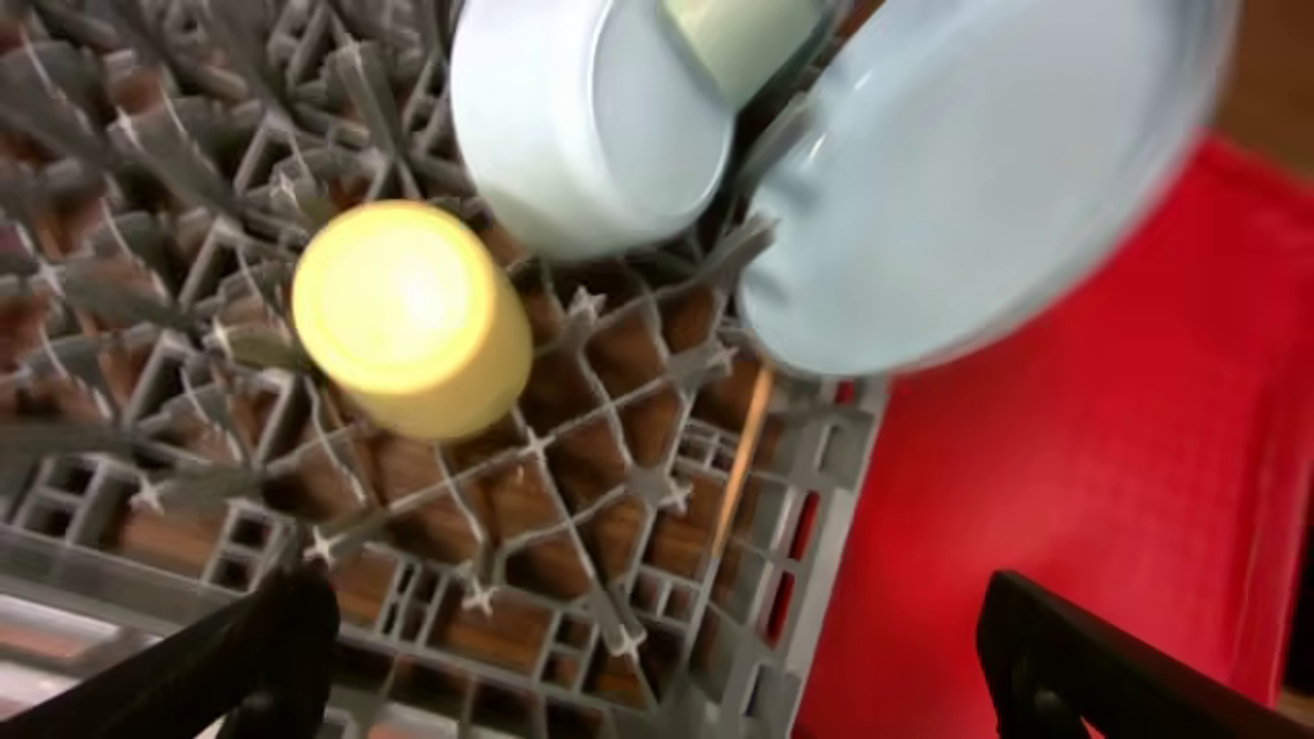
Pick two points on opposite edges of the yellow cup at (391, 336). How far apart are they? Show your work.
True size ~ 5.5 cm
Opposite edges: (332, 379), (494, 263)
Size in the image = sqrt((494 - 332)**2 + (379 - 263)**2) = 199 px
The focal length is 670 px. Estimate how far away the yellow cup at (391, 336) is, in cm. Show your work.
Distance from the camera = focal length * true size / size in the image = 670 * 5.5 / 199 = 18.5 cm
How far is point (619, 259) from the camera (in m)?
0.315
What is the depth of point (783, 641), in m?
0.235
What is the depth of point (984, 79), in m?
0.243
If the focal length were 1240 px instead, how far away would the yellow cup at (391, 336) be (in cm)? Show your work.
Distance from the camera = focal length * true size / size in the image = 1240 * 5.5 / 199 = 34.3 cm
